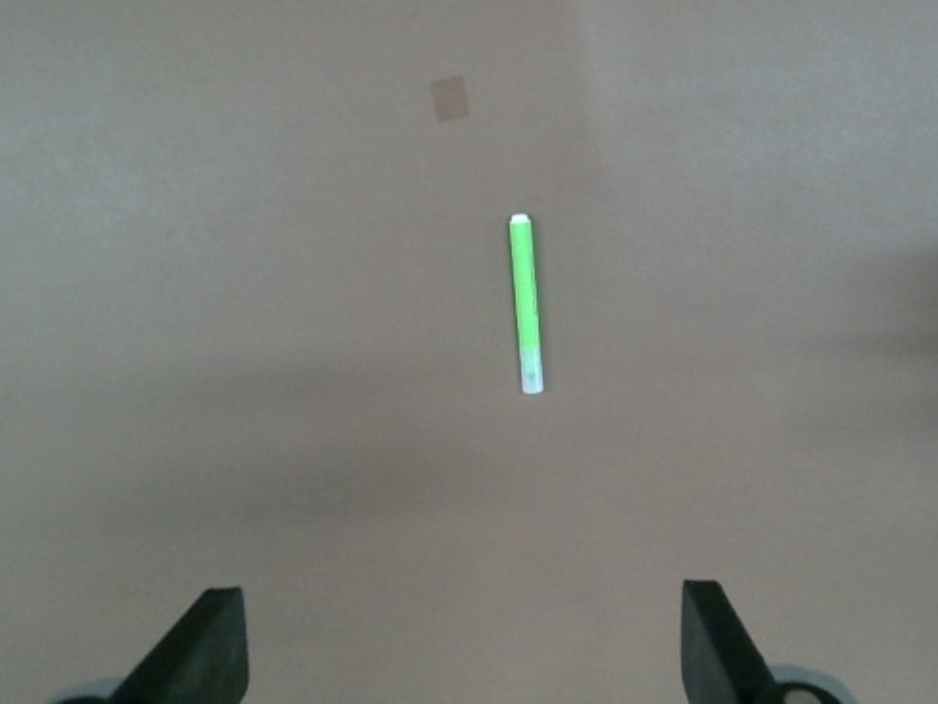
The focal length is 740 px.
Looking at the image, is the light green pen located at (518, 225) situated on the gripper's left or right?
right

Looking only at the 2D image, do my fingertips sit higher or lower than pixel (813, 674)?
higher

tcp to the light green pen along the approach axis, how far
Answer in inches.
about 15.0 inches

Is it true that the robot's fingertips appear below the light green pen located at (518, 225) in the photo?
yes

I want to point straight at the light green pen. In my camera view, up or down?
up

